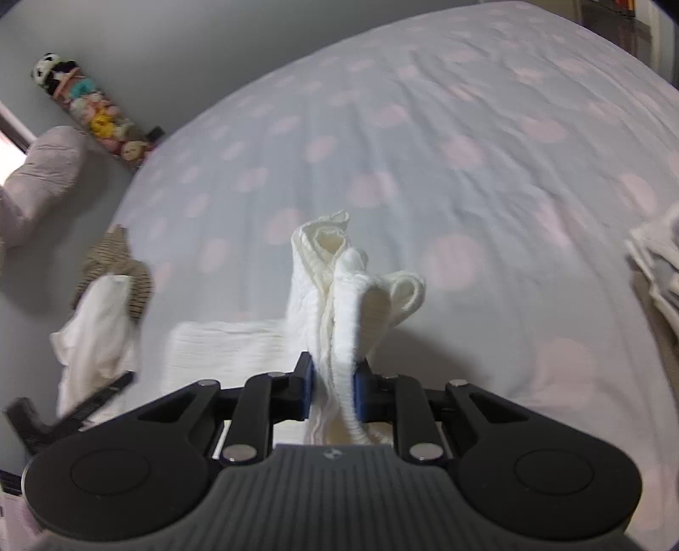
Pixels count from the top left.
estimated depth of pixel (116, 109): 1.441 m
pixel (408, 98) distance from viewpoint: 0.515 m
pixel (530, 85) observed depth: 0.408 m
farther target (pixel (346, 337), pixel (515, 272)): pixel (515, 272)
line length pixel (339, 101) to pixel (408, 98): 0.165 m
pixel (339, 101) distance to camera: 0.607 m
